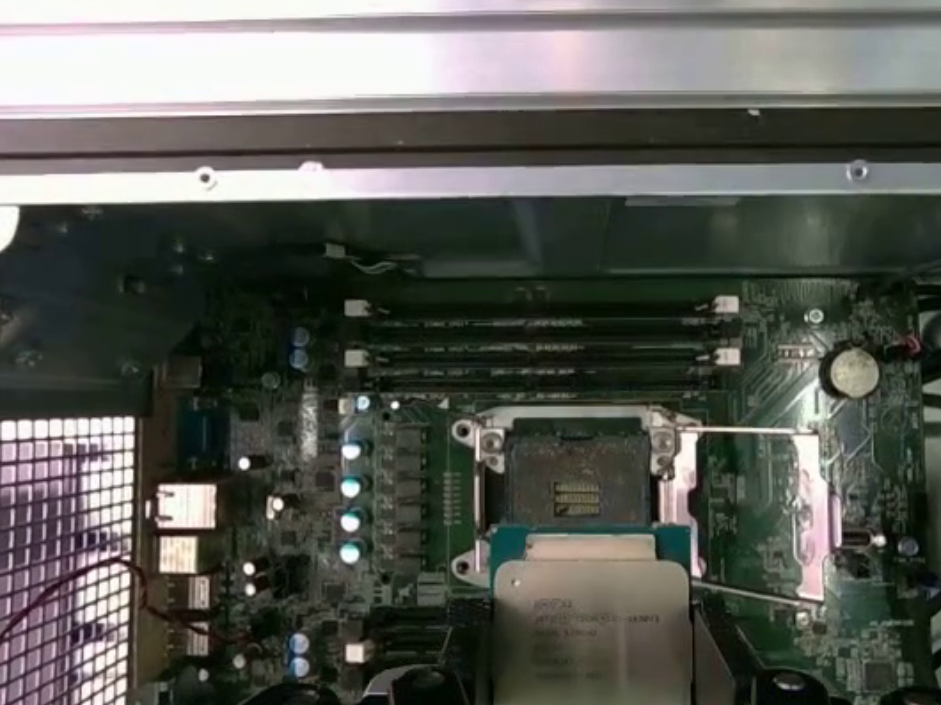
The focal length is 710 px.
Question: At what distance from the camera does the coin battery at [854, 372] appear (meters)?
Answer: I'd say 0.285 m.

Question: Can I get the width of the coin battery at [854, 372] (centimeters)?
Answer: Probably around 2.4 cm.

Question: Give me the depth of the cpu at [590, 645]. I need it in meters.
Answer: The cpu at [590, 645] sits about 0.151 m away.

